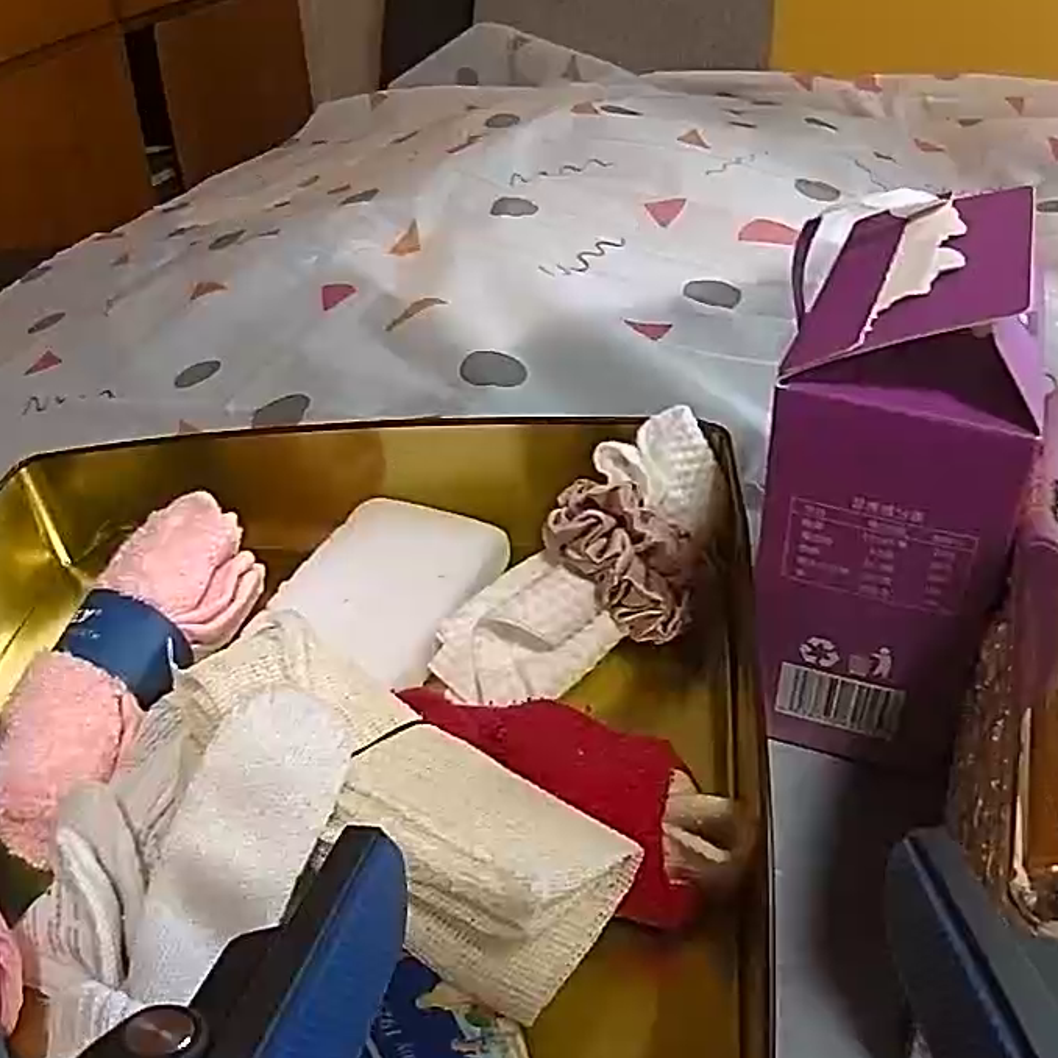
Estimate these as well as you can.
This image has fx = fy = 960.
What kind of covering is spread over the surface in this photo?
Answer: A pale sheet with a pattern of coloured shapes and squiggles
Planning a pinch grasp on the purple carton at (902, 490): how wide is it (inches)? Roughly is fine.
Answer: 2
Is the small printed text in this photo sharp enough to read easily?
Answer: No, the image is soft and the small print is blurred.
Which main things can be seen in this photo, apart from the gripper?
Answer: Gold tray, pink fuzzy roll, cream knitted bundle, white block, red fabric, brown scrunchie, purple carton
